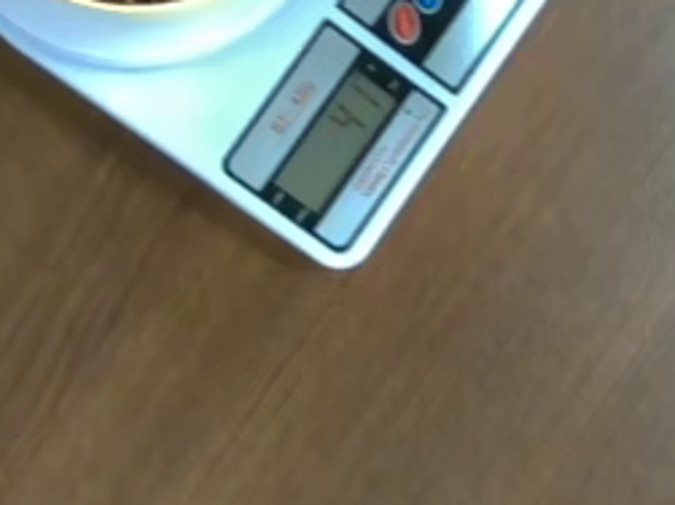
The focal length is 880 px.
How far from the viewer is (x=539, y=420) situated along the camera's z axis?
333mm

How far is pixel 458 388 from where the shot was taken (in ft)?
1.091

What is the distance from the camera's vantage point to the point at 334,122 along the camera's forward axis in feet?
1.045

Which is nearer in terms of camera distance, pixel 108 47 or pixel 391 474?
pixel 108 47

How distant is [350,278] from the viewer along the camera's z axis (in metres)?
0.334

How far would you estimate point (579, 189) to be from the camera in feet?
1.119

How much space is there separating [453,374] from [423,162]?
0.081m

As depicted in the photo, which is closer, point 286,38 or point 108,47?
point 108,47

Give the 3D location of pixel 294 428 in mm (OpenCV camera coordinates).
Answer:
(-16, 66, 328)

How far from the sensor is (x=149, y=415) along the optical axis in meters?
0.326

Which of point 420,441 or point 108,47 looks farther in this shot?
point 420,441

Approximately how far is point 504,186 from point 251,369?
0.392 feet

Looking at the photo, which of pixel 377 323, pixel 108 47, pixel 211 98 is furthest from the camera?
pixel 377 323

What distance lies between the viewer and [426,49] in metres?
0.323

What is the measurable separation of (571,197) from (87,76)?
0.616 ft

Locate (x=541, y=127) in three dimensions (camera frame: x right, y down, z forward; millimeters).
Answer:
(79, -49, 342)

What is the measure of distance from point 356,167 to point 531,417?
11.5 cm

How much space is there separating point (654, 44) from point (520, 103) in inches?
2.33

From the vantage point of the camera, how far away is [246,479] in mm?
326

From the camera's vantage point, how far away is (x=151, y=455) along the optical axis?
0.325 meters

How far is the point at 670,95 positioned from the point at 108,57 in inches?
8.47

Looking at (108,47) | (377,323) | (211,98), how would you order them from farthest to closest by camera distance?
1. (377,323)
2. (211,98)
3. (108,47)

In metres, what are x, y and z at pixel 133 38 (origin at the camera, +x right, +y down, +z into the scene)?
(-0.066, -0.069, 0.280)
